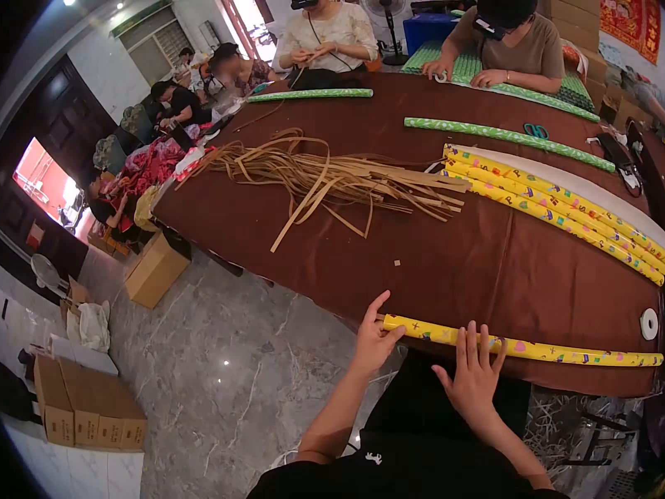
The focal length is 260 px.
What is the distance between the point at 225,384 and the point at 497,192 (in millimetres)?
1587

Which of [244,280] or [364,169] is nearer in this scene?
[364,169]

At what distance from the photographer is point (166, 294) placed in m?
1.785

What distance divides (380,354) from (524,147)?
0.676 m

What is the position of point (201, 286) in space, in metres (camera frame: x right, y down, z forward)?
(-0.950, 0.261, 1.654)

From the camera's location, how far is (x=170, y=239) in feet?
5.342

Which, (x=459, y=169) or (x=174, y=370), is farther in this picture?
(x=174, y=370)

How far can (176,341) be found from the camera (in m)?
1.517

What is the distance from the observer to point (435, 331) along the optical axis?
1.256ft

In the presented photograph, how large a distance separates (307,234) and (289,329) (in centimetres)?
87.7

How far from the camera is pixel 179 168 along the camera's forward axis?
37.06 inches

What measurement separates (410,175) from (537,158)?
39.7 centimetres

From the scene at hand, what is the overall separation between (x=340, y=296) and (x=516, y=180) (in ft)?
1.521

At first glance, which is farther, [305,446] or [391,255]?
[391,255]

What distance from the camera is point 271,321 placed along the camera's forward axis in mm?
1366

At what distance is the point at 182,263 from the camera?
1693 millimetres

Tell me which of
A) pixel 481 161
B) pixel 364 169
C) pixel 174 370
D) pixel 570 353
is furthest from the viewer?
pixel 174 370

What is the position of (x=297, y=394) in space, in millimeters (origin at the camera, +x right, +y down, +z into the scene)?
(-191, 735, 1147)

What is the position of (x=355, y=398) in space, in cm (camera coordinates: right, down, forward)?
(3.3, 24.6, 37.0)

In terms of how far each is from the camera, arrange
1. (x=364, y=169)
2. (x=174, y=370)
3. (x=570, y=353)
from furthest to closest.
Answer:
(x=174, y=370)
(x=364, y=169)
(x=570, y=353)

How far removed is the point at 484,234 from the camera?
457 millimetres

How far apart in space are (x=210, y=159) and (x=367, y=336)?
0.913 metres

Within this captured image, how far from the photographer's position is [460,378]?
1.087 ft
